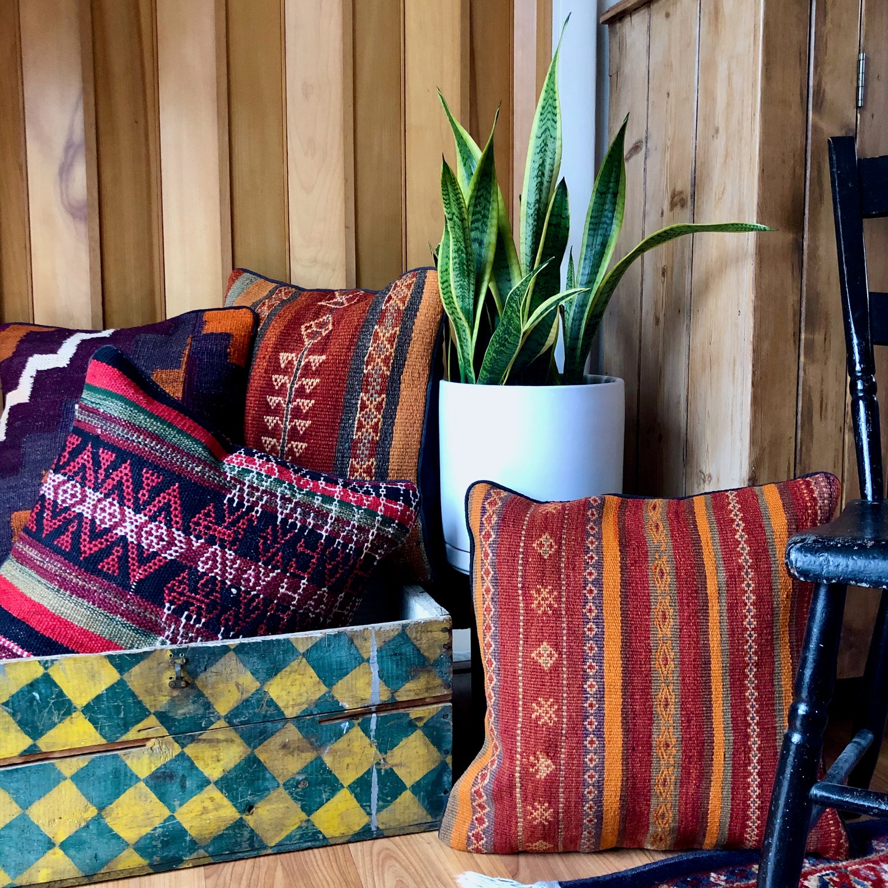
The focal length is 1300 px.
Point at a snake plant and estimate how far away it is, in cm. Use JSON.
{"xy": [529, 273], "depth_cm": 187.5}
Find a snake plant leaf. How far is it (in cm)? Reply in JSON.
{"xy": [596, 244], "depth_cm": 191.1}
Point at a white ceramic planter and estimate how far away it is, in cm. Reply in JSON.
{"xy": [528, 444], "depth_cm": 179.4}
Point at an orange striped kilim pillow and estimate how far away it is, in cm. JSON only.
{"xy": [633, 670], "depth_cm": 156.5}
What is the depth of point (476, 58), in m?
2.178
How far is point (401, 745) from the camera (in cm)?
165.9
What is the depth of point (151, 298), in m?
2.108
